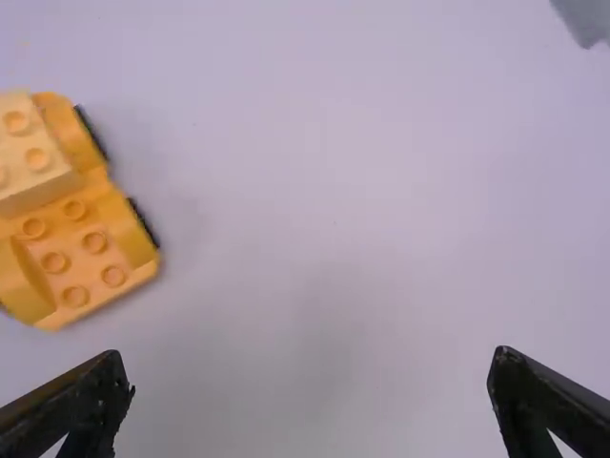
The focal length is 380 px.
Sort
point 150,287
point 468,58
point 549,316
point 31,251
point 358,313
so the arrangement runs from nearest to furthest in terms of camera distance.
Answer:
point 31,251 → point 150,287 → point 358,313 → point 549,316 → point 468,58

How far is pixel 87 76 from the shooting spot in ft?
0.62

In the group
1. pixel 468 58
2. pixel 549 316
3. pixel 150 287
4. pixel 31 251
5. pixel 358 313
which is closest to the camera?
pixel 31 251

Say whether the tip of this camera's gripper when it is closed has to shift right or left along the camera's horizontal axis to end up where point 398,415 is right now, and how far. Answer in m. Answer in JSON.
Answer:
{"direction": "right", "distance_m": 0.048}

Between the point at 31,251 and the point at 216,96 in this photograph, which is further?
the point at 216,96

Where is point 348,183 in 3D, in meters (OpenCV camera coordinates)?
(0.024, -0.029, 0.217)

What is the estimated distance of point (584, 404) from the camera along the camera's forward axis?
0.06 meters

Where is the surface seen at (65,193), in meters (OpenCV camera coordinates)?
(-0.099, -0.016, 0.152)

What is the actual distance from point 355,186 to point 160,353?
0.441ft

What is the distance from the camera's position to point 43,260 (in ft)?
0.48

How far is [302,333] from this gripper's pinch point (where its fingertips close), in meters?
0.10

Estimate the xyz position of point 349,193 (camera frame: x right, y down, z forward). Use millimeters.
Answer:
(25, -23, 216)

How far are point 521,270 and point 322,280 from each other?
5.30 inches

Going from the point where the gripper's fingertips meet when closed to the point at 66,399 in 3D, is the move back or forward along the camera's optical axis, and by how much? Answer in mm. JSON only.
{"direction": "back", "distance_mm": 22}

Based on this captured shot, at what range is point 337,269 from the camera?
204 mm

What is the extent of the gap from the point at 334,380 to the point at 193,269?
0.297 ft

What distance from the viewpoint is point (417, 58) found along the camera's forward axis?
25.2cm

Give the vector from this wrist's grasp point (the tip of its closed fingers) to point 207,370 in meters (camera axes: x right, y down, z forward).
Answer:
(-0.047, 0.030, 0.080)

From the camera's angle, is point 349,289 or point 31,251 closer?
point 31,251

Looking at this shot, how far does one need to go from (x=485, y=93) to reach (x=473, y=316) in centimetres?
15.6

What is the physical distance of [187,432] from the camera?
0.550ft

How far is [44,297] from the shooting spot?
0.14m

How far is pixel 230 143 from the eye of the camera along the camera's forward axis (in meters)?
0.20

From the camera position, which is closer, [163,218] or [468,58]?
[163,218]

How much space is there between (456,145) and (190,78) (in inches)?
6.66

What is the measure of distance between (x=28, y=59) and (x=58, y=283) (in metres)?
0.12

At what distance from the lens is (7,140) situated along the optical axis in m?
0.14
